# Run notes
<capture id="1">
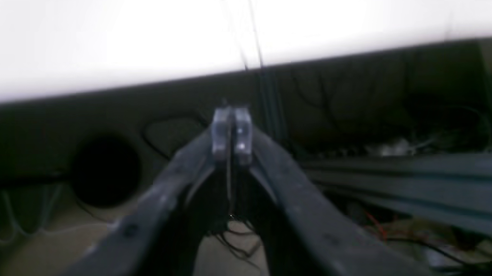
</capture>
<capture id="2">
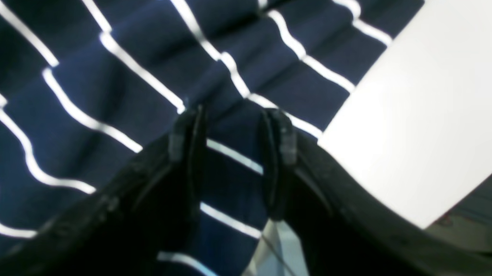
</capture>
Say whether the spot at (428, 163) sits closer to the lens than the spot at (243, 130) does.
No
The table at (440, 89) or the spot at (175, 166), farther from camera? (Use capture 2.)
table at (440, 89)
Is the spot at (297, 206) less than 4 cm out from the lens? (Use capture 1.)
No
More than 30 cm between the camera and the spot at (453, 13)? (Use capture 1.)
No
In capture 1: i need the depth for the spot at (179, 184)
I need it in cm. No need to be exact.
7
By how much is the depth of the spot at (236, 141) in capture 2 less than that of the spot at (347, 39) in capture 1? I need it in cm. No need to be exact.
7
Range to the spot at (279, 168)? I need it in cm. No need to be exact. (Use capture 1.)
8
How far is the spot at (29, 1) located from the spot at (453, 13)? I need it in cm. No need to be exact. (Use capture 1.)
28
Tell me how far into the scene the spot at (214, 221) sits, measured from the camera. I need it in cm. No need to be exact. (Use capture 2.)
11
